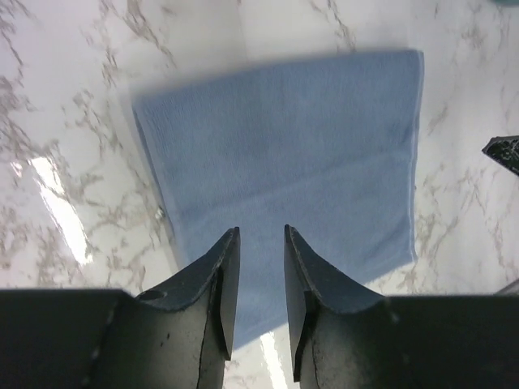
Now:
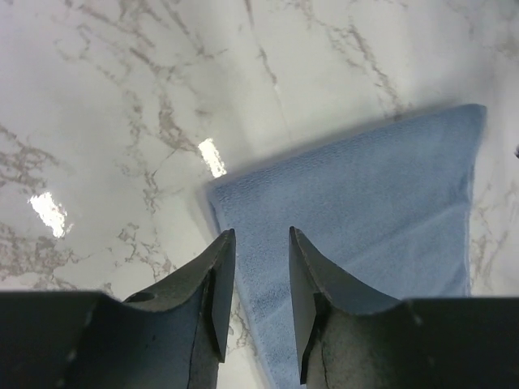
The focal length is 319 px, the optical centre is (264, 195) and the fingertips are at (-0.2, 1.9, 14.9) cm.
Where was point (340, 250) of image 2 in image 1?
[266, 177]
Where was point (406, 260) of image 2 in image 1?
[340, 200]
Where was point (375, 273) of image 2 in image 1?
[305, 207]
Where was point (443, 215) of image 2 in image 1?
[381, 161]
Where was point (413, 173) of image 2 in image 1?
[348, 113]
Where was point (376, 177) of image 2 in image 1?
[306, 109]
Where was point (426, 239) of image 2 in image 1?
[362, 182]
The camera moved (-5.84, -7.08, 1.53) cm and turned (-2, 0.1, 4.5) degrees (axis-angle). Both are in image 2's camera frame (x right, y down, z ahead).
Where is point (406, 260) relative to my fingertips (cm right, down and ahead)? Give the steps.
In image 1: (340, 200)
Lens distortion: small
Corrected for the turn = (340, 200) rotated by (2, -0.1, -4.5) degrees = (339, 183)
Parallax in y = 183 - 260 = -77 px
Pixels from centre = 183 - 195 = -12 px
Depth = (focal length * move down - pixels from centre * move ahead) / parallax = (319 * (-7.08) - (-12) * 1.53) / (-77) = (-2258.52 - (-18.36)) / (-77) = -2240.16 / (-77) = 29.1 cm
Right of the camera ~ 13.1 cm
Down from the camera ~ 6.0 cm
Offset = (right, down, depth) - fingertips = (13.1, 6.0, 29.1) - (-0.2, 1.9, 14.9) = (13.3, 4.1, 14.2) cm
Between the fingers? no
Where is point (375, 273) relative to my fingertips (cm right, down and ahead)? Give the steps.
In image 1: (305, 207)
Lens distortion: small
Corrected for the turn = (305, 207) rotated by (2, -0.1, -4.5) degrees = (305, 193)
Parallax in y = 193 - 273 = -80 px
Pixels from centre = 193 - 195 = -2 px
Depth = (focal length * move down - pixels from centre * move ahead) / parallax = (319 * (-7.08) - (-2) * 1.53) / (-80) = (-2258.52 - (-3.06)) / (-80) = -2255.46 / (-80) = 28.2 cm
Right of the camera = (x - centre x) * depth / focal length = (375 - 264) * 28.2 / 319 = 9.8 cm
Down from the camera = (y - centre y) * depth / focal length = (273 - 195) * 28.2 / 319 = 6.9 cm
Offset = (right, down, depth) - fingertips = (9.8, 6.9, 28.2) - (-0.2, 1.9, 14.9) = (10.0, 5.0, 13.3) cm
Between the fingers? no
